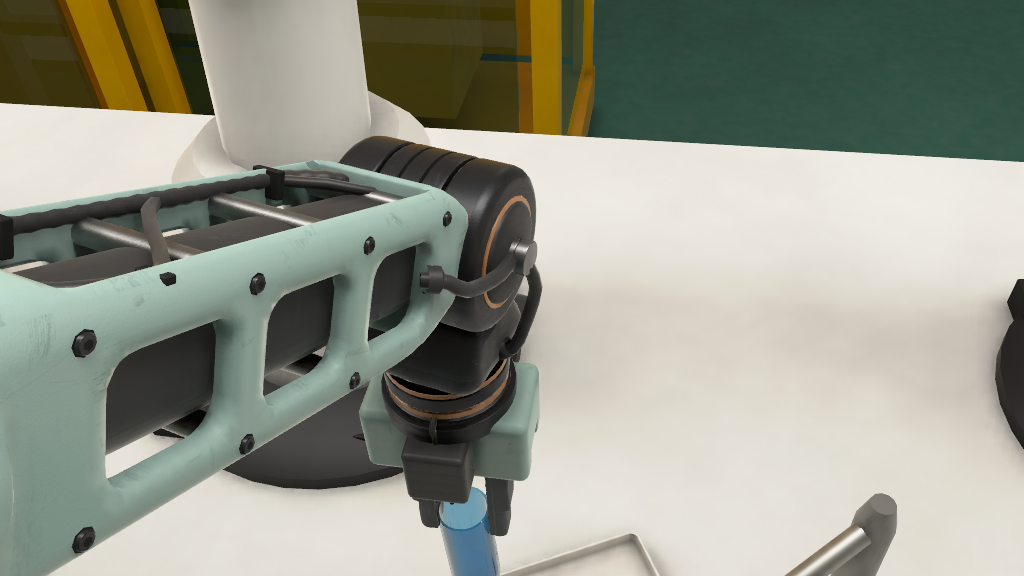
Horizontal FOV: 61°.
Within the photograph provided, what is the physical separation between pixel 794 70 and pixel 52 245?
2929 mm

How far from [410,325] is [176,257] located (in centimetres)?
10.8

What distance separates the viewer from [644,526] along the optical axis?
75.6cm

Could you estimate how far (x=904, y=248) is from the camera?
1014 mm

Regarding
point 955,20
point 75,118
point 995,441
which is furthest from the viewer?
point 955,20

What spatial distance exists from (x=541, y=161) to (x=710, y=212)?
24.1cm

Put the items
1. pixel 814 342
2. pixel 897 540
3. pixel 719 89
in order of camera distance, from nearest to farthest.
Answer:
pixel 897 540 → pixel 814 342 → pixel 719 89

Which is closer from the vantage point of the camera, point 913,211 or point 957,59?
point 913,211

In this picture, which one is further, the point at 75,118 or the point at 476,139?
the point at 75,118

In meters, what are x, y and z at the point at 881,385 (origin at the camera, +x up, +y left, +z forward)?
(-0.097, -0.367, 0.863)

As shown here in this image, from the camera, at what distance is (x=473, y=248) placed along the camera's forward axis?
0.339 meters

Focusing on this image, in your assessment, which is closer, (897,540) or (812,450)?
(897,540)

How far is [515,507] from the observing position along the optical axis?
0.775 meters

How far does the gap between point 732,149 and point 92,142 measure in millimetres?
910

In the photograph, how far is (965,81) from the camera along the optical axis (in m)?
2.776

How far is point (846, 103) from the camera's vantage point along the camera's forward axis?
2706 mm

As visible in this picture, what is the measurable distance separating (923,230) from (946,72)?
2.105 meters

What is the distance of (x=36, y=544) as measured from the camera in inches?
6.88

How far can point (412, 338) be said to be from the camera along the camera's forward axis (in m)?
0.315

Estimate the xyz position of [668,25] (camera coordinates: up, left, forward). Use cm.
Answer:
(95.1, -56.7, 314.6)

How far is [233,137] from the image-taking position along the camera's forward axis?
71.3cm

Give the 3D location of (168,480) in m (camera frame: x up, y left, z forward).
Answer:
(-0.046, 0.082, 0.208)

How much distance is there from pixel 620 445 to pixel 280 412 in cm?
60.9
